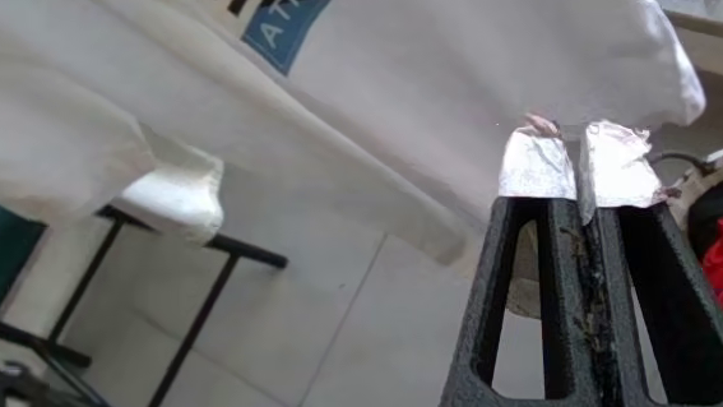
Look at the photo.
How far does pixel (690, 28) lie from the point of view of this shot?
From the lens, pixel (690, 28) is about 118.4 centimetres away.
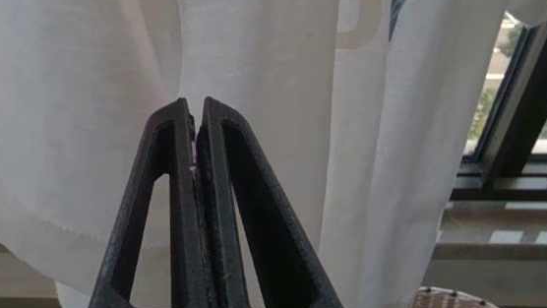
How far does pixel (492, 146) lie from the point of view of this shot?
From the lens, pixel (492, 146) is about 124.2 centimetres away.
